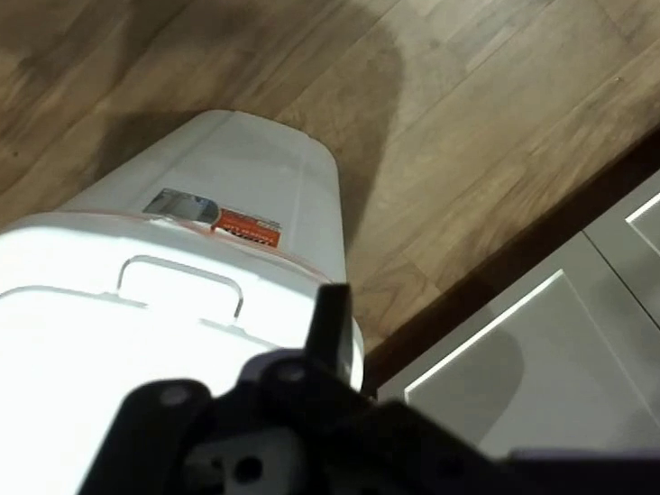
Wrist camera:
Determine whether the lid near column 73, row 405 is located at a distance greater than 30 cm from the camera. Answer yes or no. Yes
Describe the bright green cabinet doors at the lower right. They're pale grey or white, not green, with recessed panels.
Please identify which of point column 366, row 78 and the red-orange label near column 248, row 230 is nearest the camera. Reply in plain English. It looks like the red-orange label near column 248, row 230 is nearer.
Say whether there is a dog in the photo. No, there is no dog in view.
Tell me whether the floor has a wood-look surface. Yes, the floor has a brown wood-grain look.
